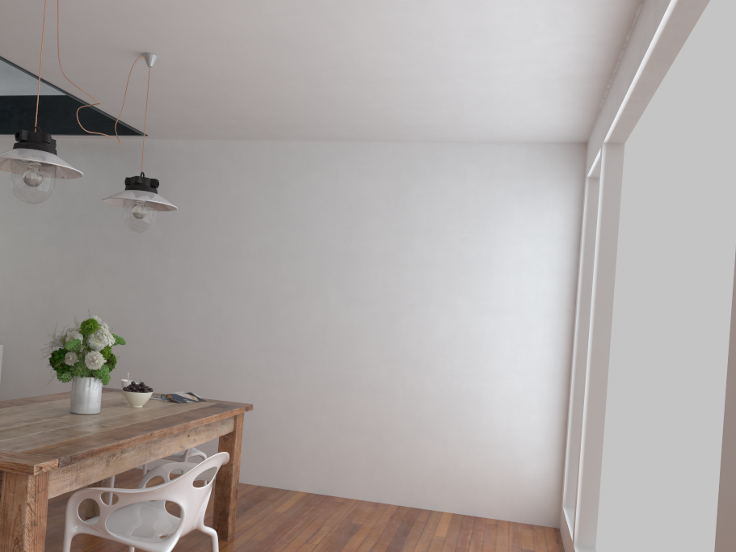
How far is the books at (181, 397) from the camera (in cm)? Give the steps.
Edges: (152, 397), (201, 397)
Physical size ≈ 27.1 cm
Size in pixels = 201 − 152 = 49 px
Focal length ≈ 720 px
Depth = focal length × physical size / size in pixels = 720 × 27.1 / 49 = 398.2 cm
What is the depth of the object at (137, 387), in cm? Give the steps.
Edges: (123, 387), (153, 390)
Physical size ≈ 15.0 cm
Size in pixels = √((153 − 123)² + (390 − 387)²) = 30 px
Depth = focal length × physical size / size in pixels = 720 × 15.0 / 30 = 360.0 cm
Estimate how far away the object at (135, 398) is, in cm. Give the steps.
Edges: (122, 392), (152, 394)
Physical size ≈ 14.7 cm
Size in pixels = √((152 − 122)² + (394 − 392)²) = 30 px
Depth = focal length × physical size / size in pixels = 720 × 14.7 / 30 = 352.8 cm
